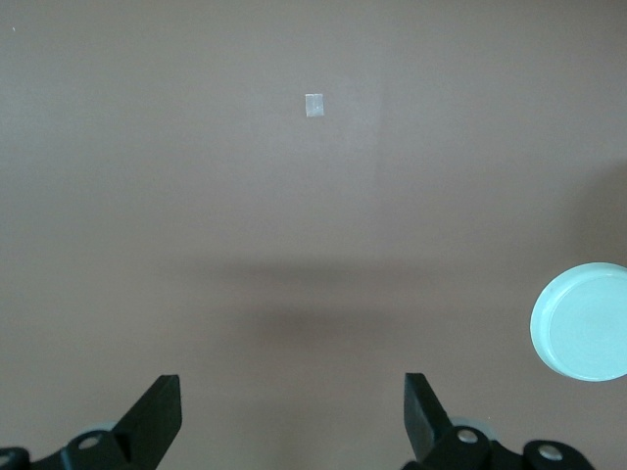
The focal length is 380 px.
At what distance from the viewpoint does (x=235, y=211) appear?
545 millimetres

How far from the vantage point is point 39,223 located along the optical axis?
0.56m

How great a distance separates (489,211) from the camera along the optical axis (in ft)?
1.75

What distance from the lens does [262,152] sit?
0.53 meters

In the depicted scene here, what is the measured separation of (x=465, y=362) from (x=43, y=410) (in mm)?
667

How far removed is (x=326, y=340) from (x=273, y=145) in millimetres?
295

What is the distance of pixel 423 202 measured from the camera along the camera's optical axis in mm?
534

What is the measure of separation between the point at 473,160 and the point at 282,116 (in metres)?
0.27

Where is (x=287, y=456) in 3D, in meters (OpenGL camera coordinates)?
(-0.046, -0.346, -0.600)

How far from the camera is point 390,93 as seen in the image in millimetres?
514

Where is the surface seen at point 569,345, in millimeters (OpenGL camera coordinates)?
(364, -152, -540)

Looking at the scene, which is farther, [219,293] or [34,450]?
[34,450]

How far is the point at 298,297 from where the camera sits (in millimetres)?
560

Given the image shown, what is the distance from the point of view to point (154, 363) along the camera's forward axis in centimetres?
58.4

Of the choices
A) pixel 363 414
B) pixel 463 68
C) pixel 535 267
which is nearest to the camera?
pixel 463 68

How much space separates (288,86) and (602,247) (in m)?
0.50

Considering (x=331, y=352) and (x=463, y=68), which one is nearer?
(x=463, y=68)
